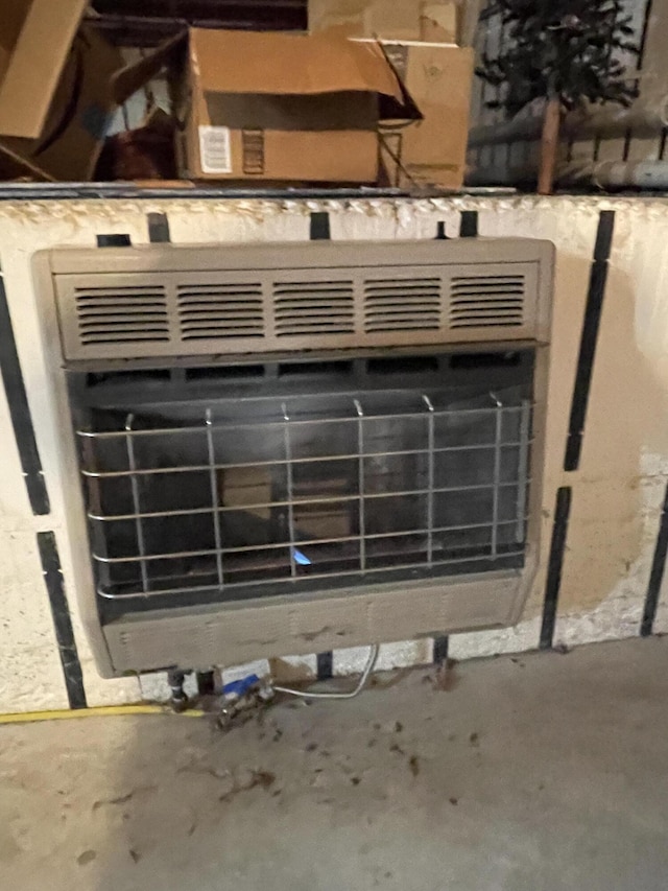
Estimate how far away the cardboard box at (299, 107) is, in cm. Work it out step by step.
Edge pixels: (180, 108), (420, 116)
True span ≈ 38.8 cm
Span in pixels = sqrt((420 - 180)^2 + (116 - 108)^2) = 240 px
Focal length ≈ 730 px
Distance from the camera = focal length * true span / span in pixels = 730 * 38.8 / 240 = 118.0 cm
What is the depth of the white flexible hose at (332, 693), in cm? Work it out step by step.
Edge pixels: (273, 692), (379, 650)
True span ≈ 23.3 cm
Span in pixels = sqrt((379 - 273)^2 + (692 - 650)^2) = 114 px
Distance from the camera = focal length * true span / span in pixels = 730 * 23.3 / 114 = 149.2 cm
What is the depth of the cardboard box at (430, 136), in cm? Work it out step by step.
Edge pixels: (429, 45), (424, 189)
True span ≈ 26.2 cm
Span in pixels = sqrt((429 - 424)^2 + (189 - 45)^2) = 144 px
Distance from the camera = focal length * true span / span in pixels = 730 * 26.2 / 144 = 132.8 cm
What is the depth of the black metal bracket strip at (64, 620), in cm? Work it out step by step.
Edge pixels: (44, 532), (79, 709)
True span ≈ 33.5 cm
Span in pixels = sqrt((79 - 44)^2 + (709 - 532)^2) = 180 px
Distance from the camera = focal length * true span / span in pixels = 730 * 33.5 / 180 = 135.9 cm
